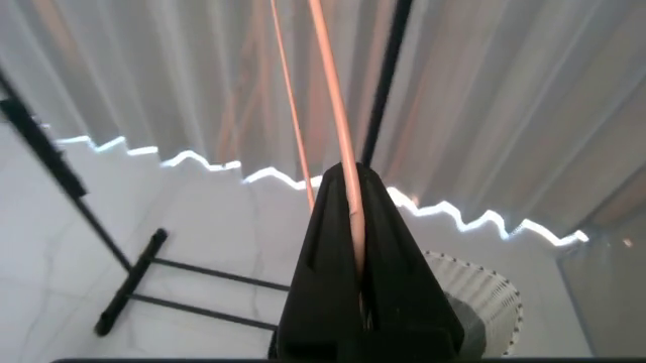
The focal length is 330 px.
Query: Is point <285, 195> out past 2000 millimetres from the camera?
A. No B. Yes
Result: A.
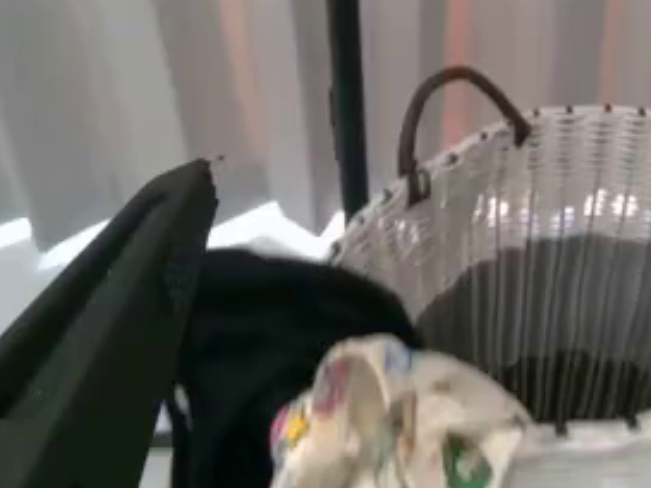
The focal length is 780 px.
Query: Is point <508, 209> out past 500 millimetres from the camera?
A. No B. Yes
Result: B.
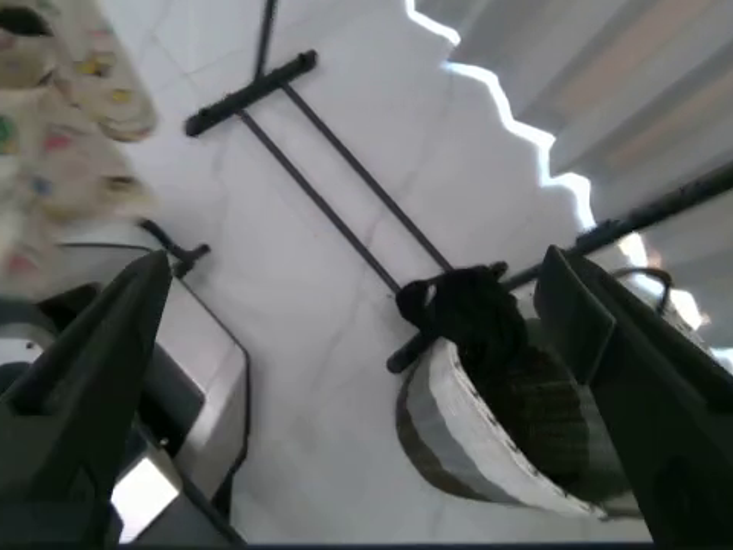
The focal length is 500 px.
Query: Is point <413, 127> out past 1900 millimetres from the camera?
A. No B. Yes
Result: A.
